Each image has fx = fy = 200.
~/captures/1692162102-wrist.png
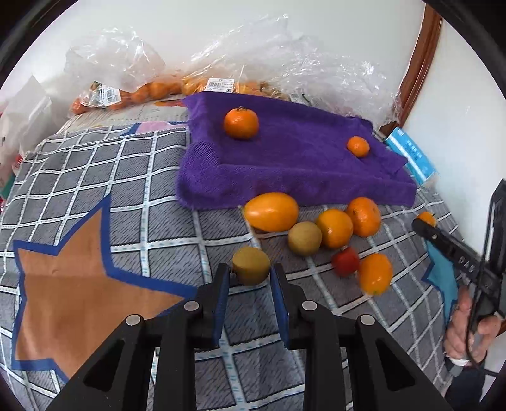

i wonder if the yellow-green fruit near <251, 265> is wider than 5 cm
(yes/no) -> No
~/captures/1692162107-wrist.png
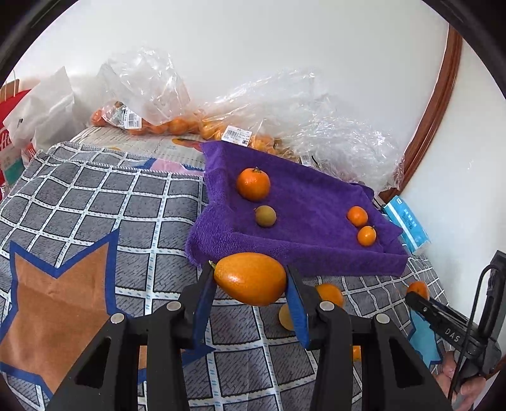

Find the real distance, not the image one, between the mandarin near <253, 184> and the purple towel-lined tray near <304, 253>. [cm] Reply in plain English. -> I'd say 10.5 cm.
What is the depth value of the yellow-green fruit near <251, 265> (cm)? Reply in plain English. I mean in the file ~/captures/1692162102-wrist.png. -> Close to 11.1 cm.
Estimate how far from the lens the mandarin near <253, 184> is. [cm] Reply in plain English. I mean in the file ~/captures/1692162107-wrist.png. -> That's 23.0 cm.
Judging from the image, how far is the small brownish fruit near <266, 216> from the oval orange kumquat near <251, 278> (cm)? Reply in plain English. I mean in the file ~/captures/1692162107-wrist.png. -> The distance is about 11.8 cm.
